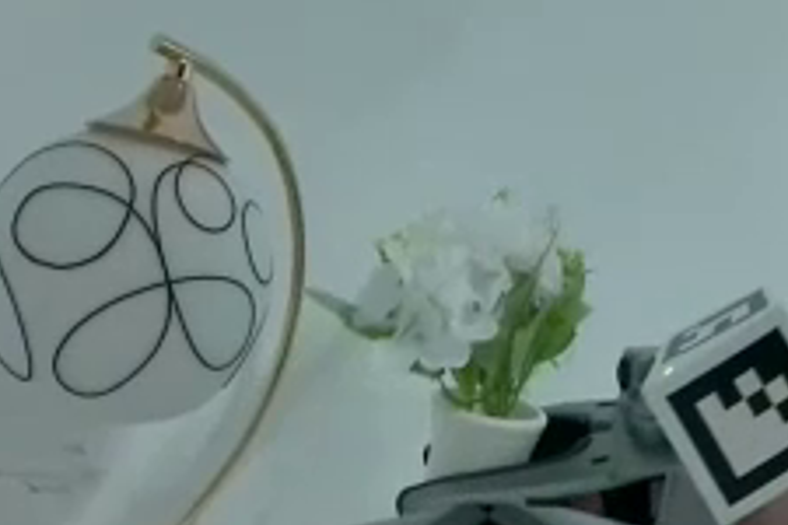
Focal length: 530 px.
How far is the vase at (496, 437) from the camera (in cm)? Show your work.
True span ≈ 4.9 cm
Opposite edges: (433, 433), (538, 440)
Span in the image = √((538 − 433)² + (440 − 433)²) = 105 px
Distance from the camera = focal length × true span ÷ span in the image = 530 × 4.9 ÷ 105 = 24.7 cm
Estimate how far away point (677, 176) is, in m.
0.517
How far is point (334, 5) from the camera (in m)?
0.370
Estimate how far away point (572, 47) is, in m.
0.460
